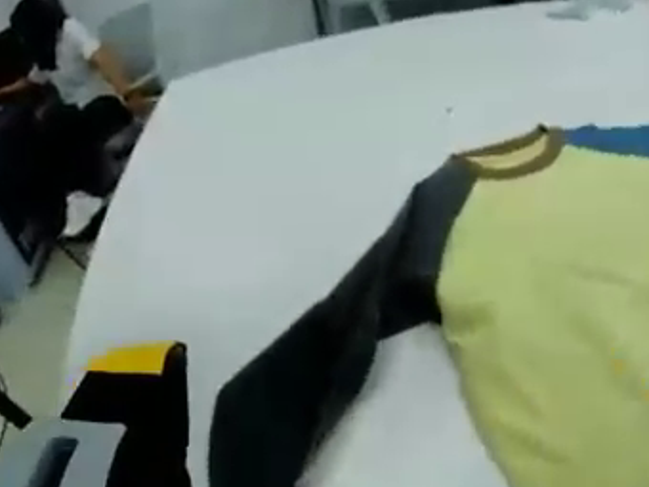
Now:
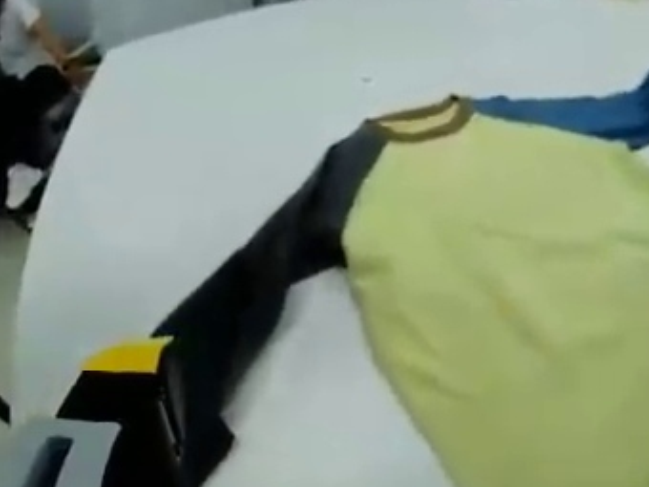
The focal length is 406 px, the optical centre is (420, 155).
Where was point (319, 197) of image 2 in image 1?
[409, 242]
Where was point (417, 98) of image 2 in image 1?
[502, 130]
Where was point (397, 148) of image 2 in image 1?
[488, 185]
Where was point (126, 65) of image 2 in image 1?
[190, 97]
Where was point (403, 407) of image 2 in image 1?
[504, 474]
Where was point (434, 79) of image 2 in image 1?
[515, 110]
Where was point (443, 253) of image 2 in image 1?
[546, 301]
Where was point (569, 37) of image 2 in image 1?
[647, 58]
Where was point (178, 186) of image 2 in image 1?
[249, 226]
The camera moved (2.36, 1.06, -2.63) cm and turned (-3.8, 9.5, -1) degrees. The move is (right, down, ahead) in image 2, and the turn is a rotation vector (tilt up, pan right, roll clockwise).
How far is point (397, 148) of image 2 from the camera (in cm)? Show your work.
In image 1: (488, 185)
Lens distortion: small
With the camera's turn undone = (488, 185) rotated by (3.8, -9.5, 1) degrees = (420, 158)
Disparity in x = 420 - 397 = 23 px
Pixels from centre = 420 - 420 = 0 px
Depth = (focal length * move right - pixels from centre * move ahead) / disparity = (406 * 2.36 - 0 * (-2.63)) / 23 = (958.16 - 0) / 23 = 958.16 / 23 = 41.7 cm
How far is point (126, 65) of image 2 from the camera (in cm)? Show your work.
In image 1: (190, 97)
Lens distortion: too large to triangulate
Estimated depth: about 66.8 cm
